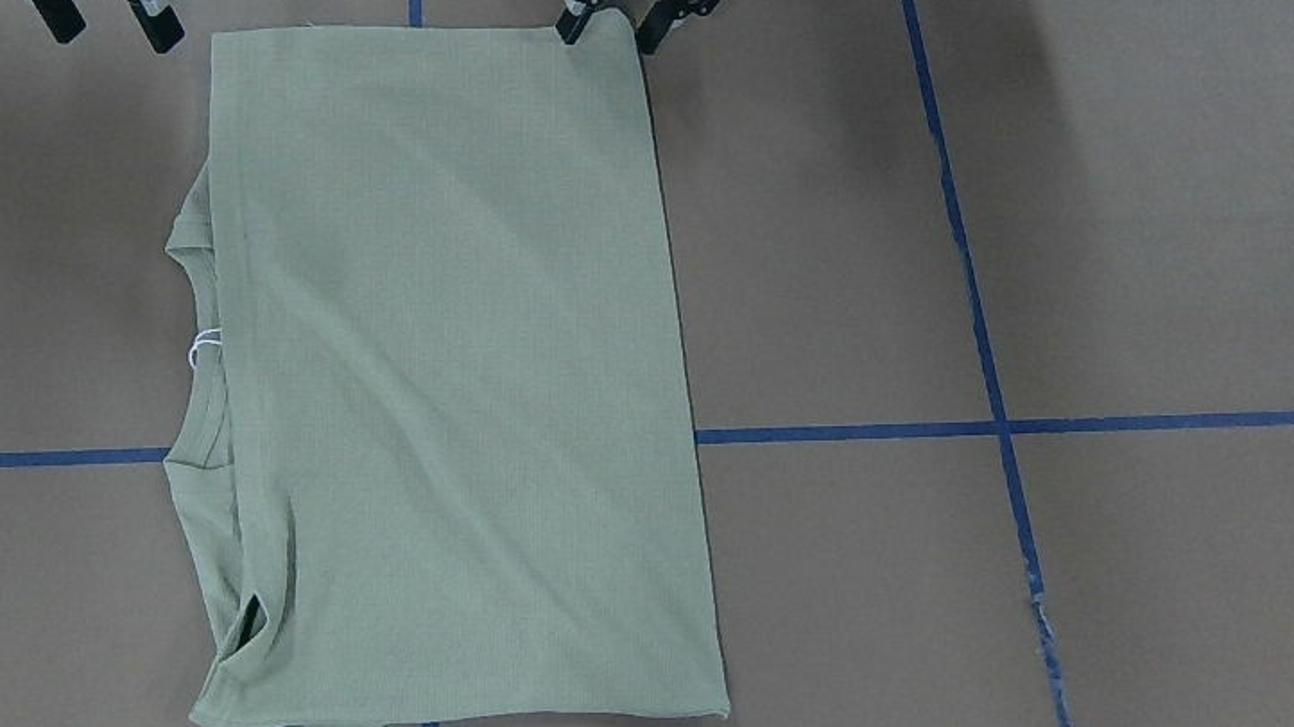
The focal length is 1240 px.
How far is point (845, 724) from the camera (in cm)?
77.2
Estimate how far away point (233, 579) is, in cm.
78.1
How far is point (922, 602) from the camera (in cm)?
80.8
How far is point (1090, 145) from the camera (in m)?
0.96
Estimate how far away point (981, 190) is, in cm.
93.4
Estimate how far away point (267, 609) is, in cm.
77.0
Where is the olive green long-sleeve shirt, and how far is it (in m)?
(434, 443), 0.808 m
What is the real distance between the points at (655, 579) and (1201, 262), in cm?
48.9
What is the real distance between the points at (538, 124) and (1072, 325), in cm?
41.2
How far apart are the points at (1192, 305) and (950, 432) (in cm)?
22.0
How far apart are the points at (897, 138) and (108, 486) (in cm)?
63.1
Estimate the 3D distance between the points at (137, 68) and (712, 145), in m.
0.45
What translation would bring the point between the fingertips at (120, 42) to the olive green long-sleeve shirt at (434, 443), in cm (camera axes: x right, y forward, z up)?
19.5, 3.0, -25.6
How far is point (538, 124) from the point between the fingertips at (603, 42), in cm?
8.8
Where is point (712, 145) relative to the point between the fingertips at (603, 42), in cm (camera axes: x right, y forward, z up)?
8.3, -0.7, -8.0
